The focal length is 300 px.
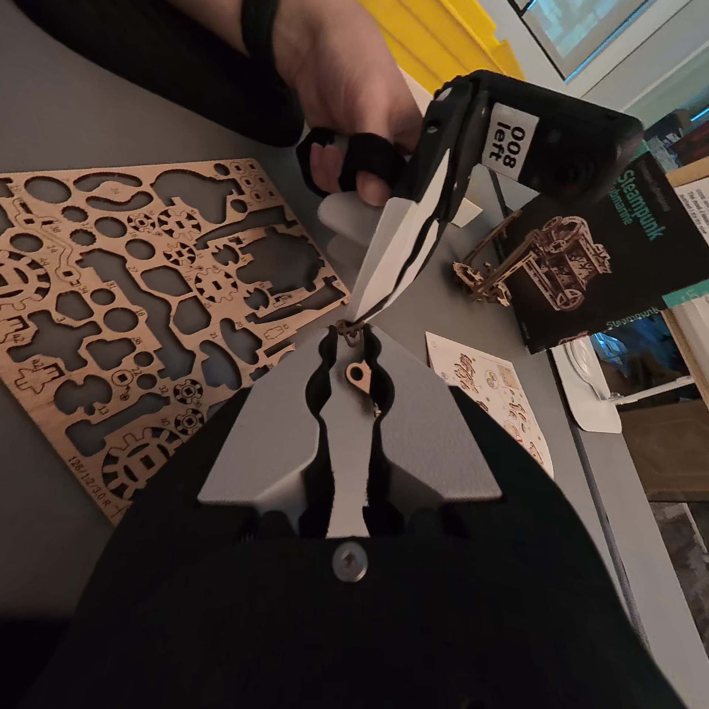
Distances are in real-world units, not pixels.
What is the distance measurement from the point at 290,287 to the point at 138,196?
0.098 metres

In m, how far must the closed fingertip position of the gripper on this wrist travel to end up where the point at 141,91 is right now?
0.216

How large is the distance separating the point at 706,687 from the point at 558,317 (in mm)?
450

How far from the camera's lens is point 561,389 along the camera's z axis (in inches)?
15.68

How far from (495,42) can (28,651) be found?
822mm

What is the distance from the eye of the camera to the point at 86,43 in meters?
0.177

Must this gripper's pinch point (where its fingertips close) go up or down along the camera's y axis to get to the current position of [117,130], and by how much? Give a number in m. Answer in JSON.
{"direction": "up", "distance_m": 0.120}

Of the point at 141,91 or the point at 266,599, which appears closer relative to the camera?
the point at 266,599

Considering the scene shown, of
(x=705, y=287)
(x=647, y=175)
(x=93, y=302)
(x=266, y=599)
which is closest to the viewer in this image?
(x=266, y=599)

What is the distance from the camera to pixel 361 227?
159mm

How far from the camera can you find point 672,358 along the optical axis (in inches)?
111.52

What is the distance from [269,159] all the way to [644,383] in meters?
3.534

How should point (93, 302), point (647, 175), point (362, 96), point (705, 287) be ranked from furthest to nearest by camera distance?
point (647, 175) → point (705, 287) → point (362, 96) → point (93, 302)

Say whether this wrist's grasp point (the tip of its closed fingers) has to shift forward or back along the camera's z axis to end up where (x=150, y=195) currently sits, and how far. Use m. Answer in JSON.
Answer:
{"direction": "forward", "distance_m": 0.020}

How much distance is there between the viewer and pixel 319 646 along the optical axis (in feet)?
0.136

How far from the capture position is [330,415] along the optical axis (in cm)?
19.2

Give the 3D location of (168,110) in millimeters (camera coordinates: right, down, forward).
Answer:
(-127, -167, 203)

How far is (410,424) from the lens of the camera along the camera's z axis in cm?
8.2

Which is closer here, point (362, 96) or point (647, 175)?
point (362, 96)

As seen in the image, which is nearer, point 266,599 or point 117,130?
point 266,599

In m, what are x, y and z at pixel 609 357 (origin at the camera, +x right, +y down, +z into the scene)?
(2.188, 0.024, 2.549)

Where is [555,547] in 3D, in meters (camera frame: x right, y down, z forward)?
(0.037, 0.036, 0.056)

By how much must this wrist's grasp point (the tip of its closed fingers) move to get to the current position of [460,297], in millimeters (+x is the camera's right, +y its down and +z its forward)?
(121, -51, 181)

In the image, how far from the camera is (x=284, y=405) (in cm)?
8.8

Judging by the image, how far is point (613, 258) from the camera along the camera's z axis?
0.312 meters

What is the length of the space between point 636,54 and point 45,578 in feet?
12.870

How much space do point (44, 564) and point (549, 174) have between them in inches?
12.00
